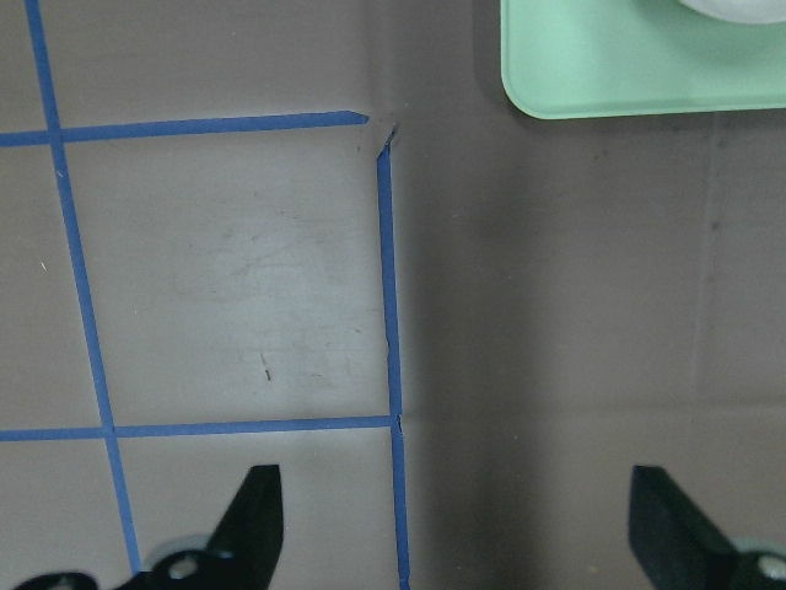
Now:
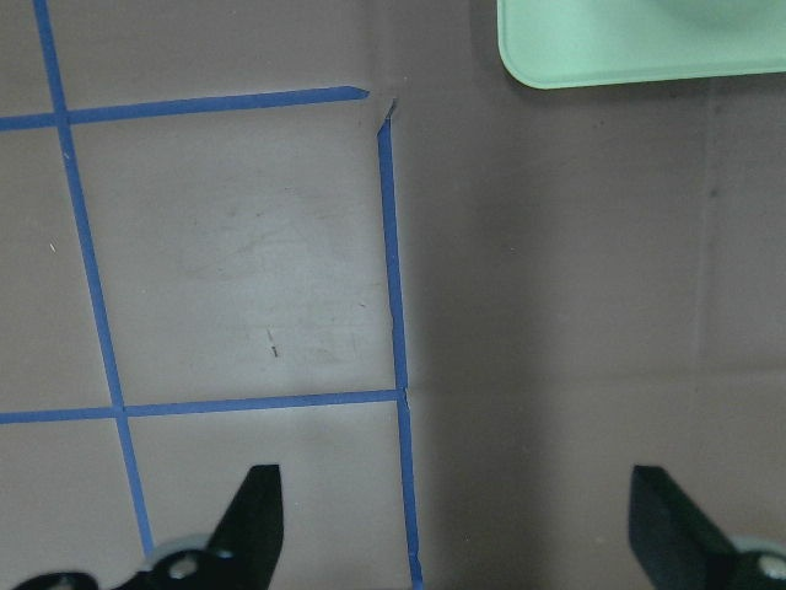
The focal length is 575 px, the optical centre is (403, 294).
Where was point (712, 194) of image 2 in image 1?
[714, 228]
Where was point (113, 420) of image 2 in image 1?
[102, 441]
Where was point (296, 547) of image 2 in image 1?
[286, 571]
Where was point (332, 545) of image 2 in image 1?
[322, 569]
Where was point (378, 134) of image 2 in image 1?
[378, 160]
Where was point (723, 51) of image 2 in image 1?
[728, 84]
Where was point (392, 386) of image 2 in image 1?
[386, 412]
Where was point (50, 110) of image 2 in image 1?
[44, 127]
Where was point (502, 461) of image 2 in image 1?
[496, 489]
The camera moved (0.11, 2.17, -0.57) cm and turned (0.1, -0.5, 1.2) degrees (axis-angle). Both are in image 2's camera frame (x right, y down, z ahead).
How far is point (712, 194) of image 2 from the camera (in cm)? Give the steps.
Match in image 1: (714, 228)
Lens distortion: small
With the camera's turn undone = (714, 228) rotated by (-0.1, 0.5, -1.2) degrees = (719, 222)
Parallax in y = 222 − 194 = 28 px
Pixels from centre = 222 − 294 = -72 px
Depth = (focal length × move down − pixels from centre × move ahead) ÷ parallax = (575 × 2.17 − (-72) × (-0.57)) ÷ 28 = (1247.75 − 41.04) ÷ 28 = 1206.71 ÷ 28 = 43.1 cm
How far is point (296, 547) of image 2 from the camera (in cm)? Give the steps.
Match in image 1: (286, 571)
Lens distortion: small
With the camera's turn undone = (286, 571) rotated by (-0.1, 0.5, -1.2) degrees = (297, 574)
Parallax in y = 574 − 547 = 27 px
Pixels from centre = 574 − 294 = 280 px
Depth = (focal length × move down − pixels from centre × move ahead) ÷ parallax = (575 × 2.17 − 280 × (-0.57)) ÷ 27 = (1247.75 − (-159.6)) ÷ 27 = 1407.35 ÷ 27 = 52.1 cm
